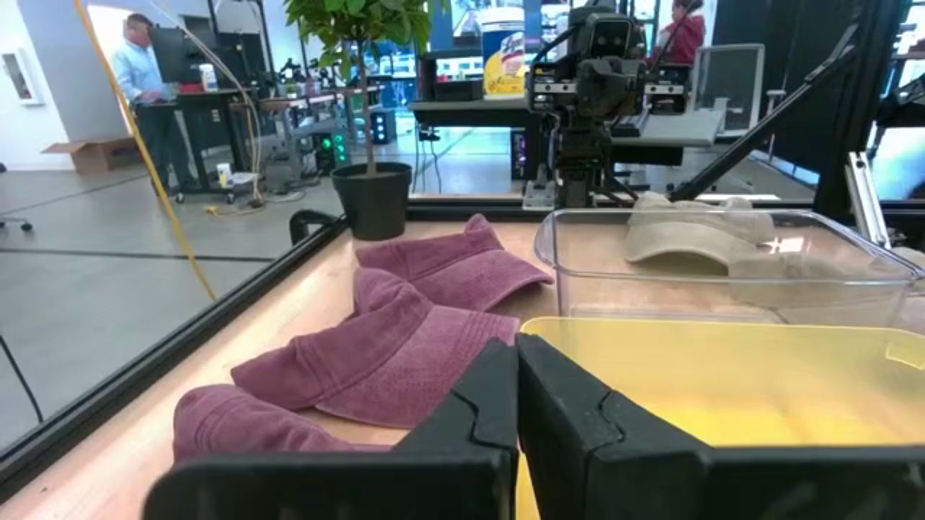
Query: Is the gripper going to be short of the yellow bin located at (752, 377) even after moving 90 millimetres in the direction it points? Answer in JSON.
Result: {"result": true}
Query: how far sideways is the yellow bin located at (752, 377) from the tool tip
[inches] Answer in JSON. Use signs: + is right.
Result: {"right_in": 7.7}
